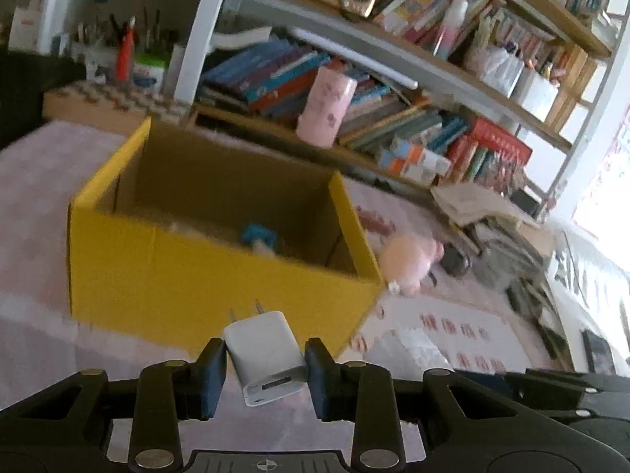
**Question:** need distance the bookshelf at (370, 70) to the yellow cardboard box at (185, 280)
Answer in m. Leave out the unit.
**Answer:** 0.721

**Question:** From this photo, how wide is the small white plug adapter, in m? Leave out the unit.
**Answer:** 0.024

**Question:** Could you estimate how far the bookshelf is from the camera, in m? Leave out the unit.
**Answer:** 0.772

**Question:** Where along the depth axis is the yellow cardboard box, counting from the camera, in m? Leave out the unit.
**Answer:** 0.272

